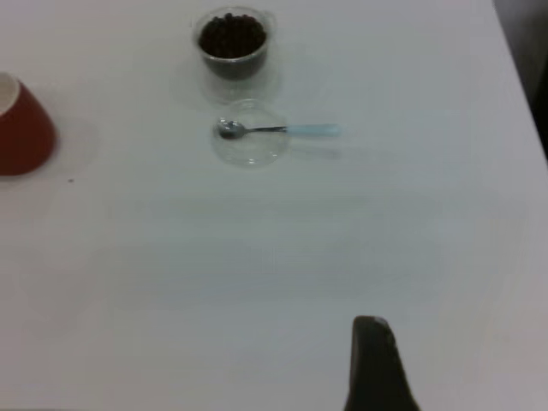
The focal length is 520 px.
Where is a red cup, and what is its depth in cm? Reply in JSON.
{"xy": [27, 130], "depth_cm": 53.9}
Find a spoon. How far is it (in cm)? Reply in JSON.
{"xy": [231, 130], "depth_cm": 59.5}
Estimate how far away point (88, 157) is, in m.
0.590
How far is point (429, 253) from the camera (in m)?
0.505
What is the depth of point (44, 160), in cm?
58.4
